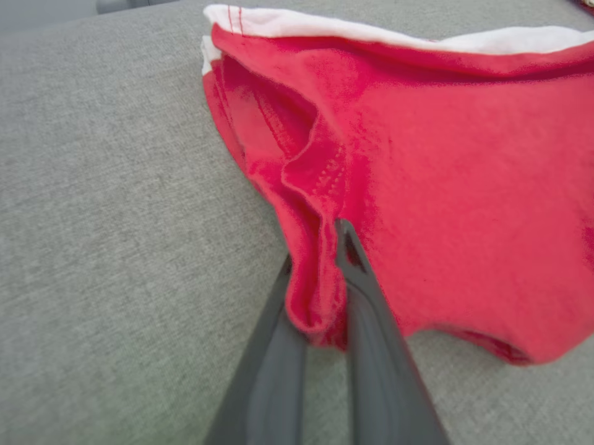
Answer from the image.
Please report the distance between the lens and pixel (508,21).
Maybe 23.4 centimeters.
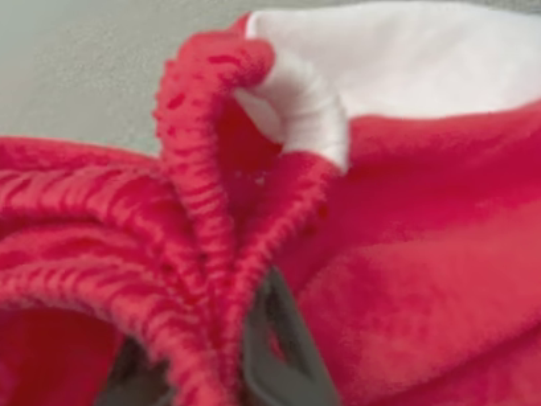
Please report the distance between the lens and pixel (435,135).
Maybe 13.0 centimeters.
